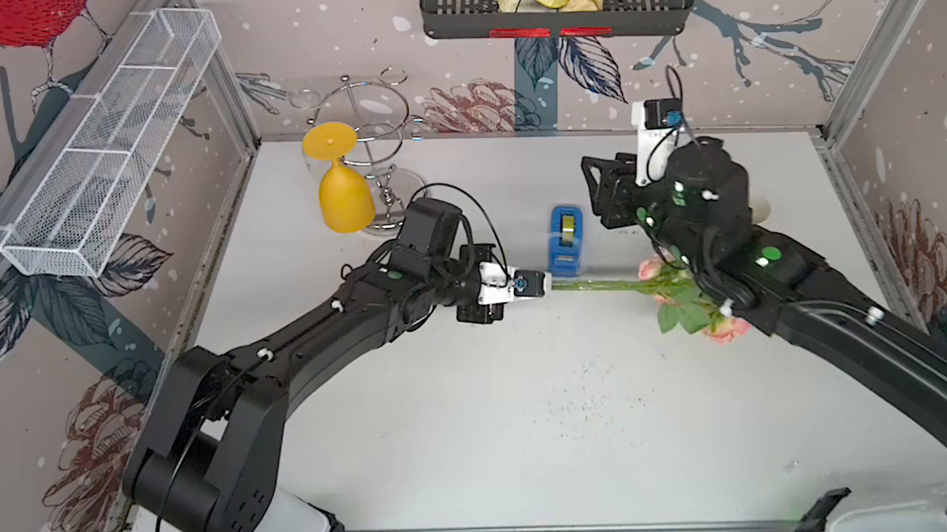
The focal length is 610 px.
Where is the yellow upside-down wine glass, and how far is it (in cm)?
(346, 200), 93.9 cm
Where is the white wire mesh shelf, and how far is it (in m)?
(70, 226), 0.707 m
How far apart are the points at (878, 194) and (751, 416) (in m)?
0.530
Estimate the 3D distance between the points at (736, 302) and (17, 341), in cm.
78.7
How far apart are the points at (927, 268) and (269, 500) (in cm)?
102.7
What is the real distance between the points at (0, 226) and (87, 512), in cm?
41.8
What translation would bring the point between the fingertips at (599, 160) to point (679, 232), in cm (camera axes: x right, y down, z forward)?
5.6, 7.8, -15.4
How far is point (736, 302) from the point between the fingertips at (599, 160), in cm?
26.9
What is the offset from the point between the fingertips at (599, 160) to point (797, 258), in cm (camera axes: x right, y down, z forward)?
14.6, 9.7, -20.8
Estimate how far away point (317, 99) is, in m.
0.972
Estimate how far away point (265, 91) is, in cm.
119.6
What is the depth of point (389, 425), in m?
0.876
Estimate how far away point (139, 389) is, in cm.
91.7
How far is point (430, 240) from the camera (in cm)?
69.0
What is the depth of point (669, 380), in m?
0.907
